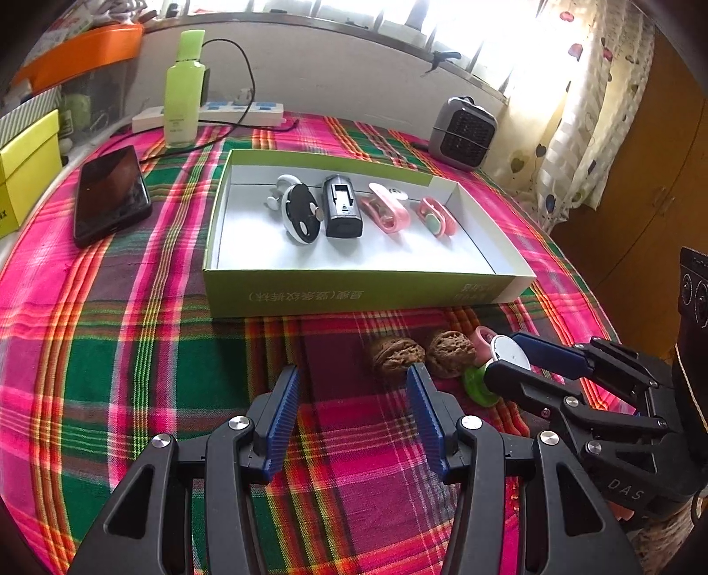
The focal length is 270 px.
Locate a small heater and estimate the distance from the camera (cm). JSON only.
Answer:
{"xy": [464, 133], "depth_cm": 39.4}

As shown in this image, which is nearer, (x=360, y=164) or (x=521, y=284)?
(x=521, y=284)

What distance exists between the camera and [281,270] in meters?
0.119

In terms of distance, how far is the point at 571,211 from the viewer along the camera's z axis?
79.4 cm

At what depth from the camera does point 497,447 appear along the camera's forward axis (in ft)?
0.206

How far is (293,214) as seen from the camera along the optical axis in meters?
0.163

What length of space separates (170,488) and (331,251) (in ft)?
0.558

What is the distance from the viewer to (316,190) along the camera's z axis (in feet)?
0.778

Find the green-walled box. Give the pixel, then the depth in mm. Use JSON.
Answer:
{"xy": [354, 293], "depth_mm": 145}

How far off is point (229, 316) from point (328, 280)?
0.057 metres

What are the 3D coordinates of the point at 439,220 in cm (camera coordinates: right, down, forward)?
(8.0, -7.5, 23.9)

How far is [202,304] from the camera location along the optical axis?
0.443 ft

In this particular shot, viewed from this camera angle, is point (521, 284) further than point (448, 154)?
No

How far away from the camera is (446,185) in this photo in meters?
0.274

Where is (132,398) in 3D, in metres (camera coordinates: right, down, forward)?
(-0.106, 0.047, 0.092)

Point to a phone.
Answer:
(110, 195)

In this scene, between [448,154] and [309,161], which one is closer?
[309,161]

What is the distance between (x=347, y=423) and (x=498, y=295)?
15.5cm

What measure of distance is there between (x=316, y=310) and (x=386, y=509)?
4.34 inches

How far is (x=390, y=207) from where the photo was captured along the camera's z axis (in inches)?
8.30

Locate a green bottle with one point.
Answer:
(183, 93)
